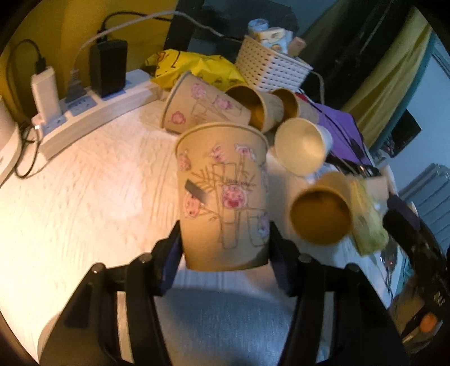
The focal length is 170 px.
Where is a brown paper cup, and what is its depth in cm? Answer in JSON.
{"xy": [224, 219], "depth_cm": 8.6}
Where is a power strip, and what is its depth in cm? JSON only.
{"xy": [86, 113], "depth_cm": 13.6}
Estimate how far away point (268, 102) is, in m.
0.18
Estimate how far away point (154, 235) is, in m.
0.13
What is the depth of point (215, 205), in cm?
8.8
